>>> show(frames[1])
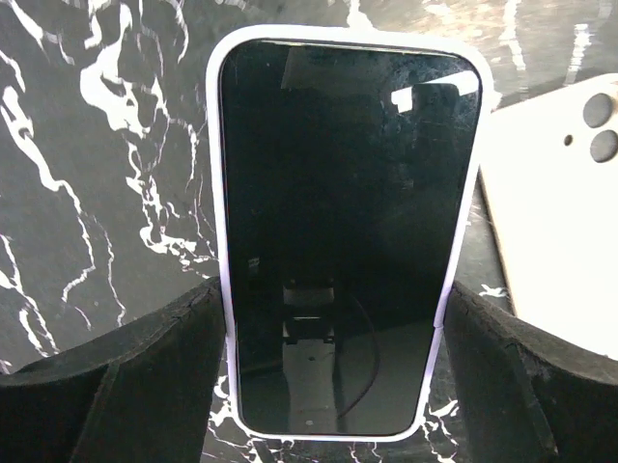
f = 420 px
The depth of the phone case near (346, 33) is 10.1 centimetres.
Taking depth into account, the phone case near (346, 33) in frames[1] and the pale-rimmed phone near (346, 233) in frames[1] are 5.4 centimetres apart.
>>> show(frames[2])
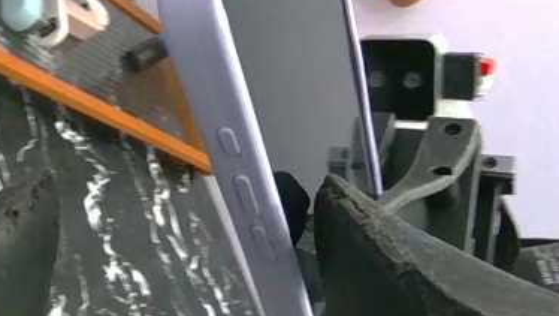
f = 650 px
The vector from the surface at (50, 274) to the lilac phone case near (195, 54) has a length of 5.5 centimetres.
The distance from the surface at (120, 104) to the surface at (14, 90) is 14.2 centimetres.
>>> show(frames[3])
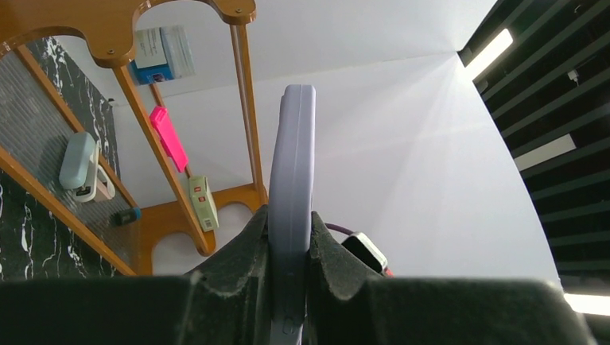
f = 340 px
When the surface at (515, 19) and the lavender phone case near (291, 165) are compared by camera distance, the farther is the surface at (515, 19).
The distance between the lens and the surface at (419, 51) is 97.5 centimetres.
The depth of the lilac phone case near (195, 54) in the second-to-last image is 12.2 centimetres.
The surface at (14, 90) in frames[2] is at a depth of 48.1 centimetres.
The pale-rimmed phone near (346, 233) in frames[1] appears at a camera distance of 12.3 centimetres.
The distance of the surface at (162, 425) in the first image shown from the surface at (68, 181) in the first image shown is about 18.2 centimetres.
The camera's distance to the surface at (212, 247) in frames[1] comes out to 23.3 centimetres.
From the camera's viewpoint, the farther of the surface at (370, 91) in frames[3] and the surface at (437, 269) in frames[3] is the surface at (370, 91) in frames[3].
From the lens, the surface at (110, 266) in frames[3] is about 58.3 centimetres away.
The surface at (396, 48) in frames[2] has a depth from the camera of 32.7 centimetres.
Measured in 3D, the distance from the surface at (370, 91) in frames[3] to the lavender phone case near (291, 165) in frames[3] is 87.5 centimetres.
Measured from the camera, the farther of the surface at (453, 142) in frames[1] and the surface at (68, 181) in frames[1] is the surface at (68, 181) in frames[1].
